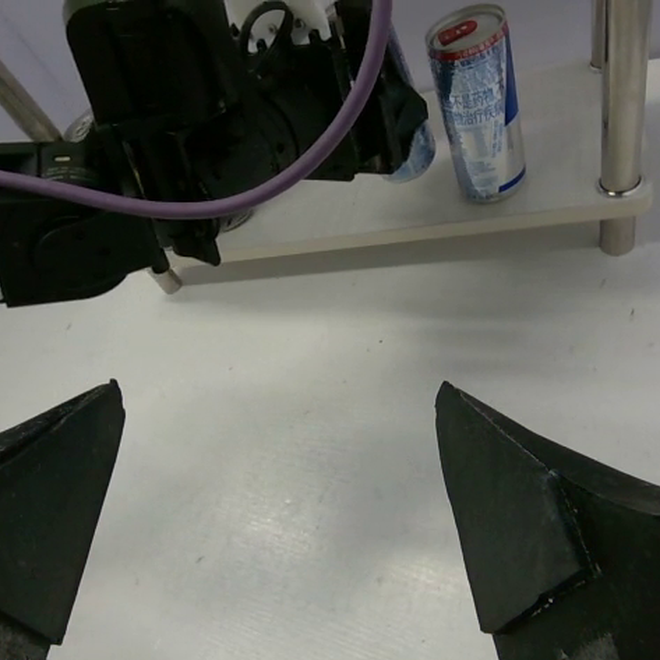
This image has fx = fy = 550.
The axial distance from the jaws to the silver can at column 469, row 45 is 28.0 cm.
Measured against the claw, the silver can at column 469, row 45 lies right.
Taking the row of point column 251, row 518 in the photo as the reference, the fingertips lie above it.
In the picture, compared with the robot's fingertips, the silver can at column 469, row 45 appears higher.
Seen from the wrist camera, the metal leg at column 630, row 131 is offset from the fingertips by 22.2 cm right.
